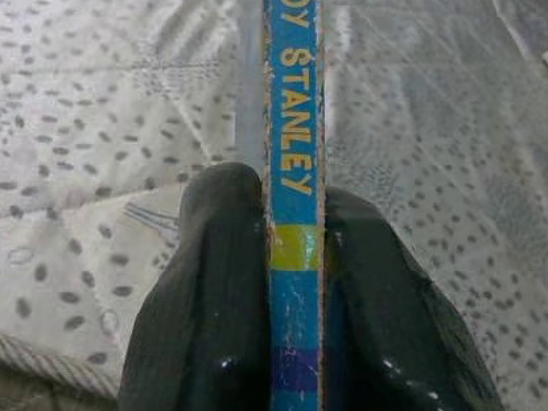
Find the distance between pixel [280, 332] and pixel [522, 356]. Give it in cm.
31.5 cm
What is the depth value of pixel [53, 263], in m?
0.244 m
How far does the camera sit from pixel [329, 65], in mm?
464 mm
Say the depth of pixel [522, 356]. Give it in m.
0.335 m
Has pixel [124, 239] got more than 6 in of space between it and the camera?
yep
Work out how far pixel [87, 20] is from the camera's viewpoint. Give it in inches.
14.3 in
